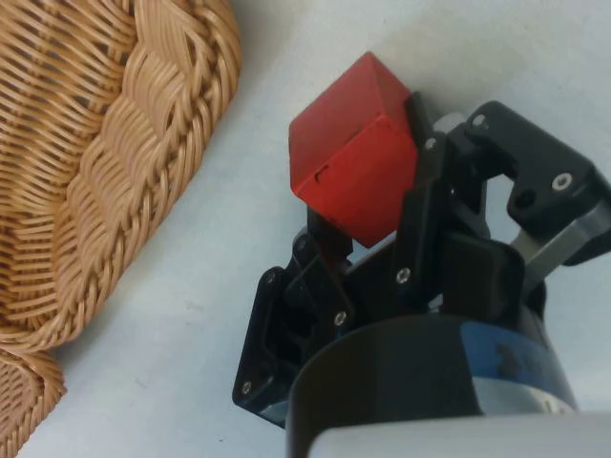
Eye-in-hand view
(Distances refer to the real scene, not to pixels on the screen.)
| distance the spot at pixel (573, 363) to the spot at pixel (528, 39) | 252 millimetres |
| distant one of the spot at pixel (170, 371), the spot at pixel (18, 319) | the spot at pixel (170, 371) |
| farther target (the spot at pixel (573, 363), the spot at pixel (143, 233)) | the spot at pixel (573, 363) |
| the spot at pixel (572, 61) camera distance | 249 millimetres |
